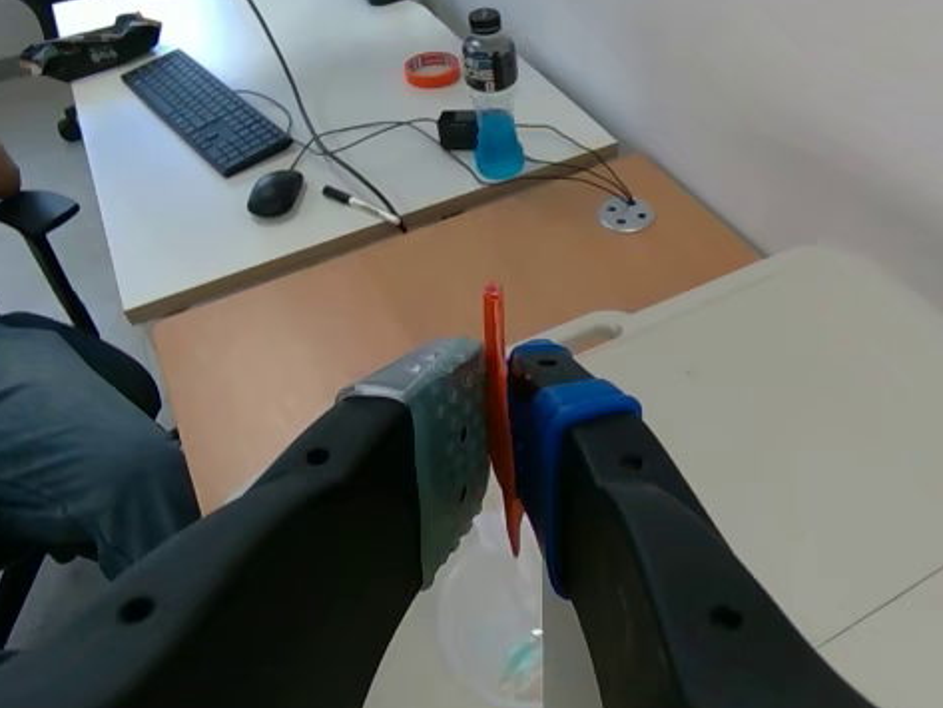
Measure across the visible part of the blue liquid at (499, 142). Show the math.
True span: about 9.5 cm
Edges: (499, 110), (499, 180)
Span in pixels = 180 - 110 = 70 px
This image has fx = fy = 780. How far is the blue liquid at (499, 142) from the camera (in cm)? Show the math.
Distance from the camera = focal length * true span / span in pixels = 780 * 9.5 / 70 = 105.9 cm
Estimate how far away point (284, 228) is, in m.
1.039
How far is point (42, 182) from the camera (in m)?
2.346
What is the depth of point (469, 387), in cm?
12.1
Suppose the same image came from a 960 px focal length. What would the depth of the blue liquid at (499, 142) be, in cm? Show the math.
Distance from the camera = focal length * true span / span in pixels = 960 * 9.5 / 70 = 130.3 cm
